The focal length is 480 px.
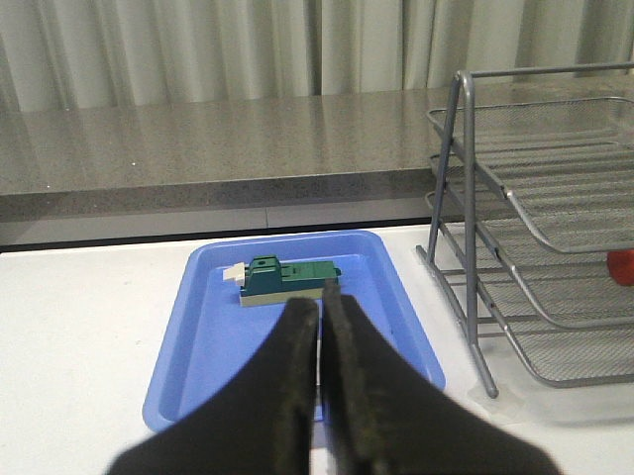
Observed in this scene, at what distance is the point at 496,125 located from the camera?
638 mm

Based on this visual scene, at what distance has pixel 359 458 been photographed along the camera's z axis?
61 millimetres

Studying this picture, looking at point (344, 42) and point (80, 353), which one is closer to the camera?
point (80, 353)

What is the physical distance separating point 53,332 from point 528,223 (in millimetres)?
519

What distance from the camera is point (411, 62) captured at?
123.8cm

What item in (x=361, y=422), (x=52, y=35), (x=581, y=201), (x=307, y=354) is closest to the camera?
(x=361, y=422)

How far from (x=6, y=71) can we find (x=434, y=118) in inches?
43.37

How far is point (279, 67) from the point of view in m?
1.245

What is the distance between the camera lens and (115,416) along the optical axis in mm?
446

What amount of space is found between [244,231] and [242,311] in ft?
0.693

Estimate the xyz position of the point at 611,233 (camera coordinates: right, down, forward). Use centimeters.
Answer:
(23.1, 1.4, 38.5)

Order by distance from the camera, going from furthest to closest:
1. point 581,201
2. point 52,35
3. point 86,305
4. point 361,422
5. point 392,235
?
point 52,35 → point 392,235 → point 86,305 → point 581,201 → point 361,422

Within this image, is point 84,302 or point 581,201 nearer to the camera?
point 581,201

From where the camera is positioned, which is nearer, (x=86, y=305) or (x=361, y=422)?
(x=361, y=422)

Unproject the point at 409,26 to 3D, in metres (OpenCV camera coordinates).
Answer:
(0.226, -0.467, 1.204)

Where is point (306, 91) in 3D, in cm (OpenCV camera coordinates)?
(-2.9, -31.8, 124.4)

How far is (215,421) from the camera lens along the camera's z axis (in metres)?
0.067

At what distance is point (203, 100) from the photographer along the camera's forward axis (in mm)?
1241

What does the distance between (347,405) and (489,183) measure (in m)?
0.377

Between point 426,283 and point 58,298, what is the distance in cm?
46.8

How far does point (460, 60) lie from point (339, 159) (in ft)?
2.238

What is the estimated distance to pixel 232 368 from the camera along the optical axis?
19.25 inches

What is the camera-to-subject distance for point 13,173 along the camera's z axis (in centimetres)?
80.1
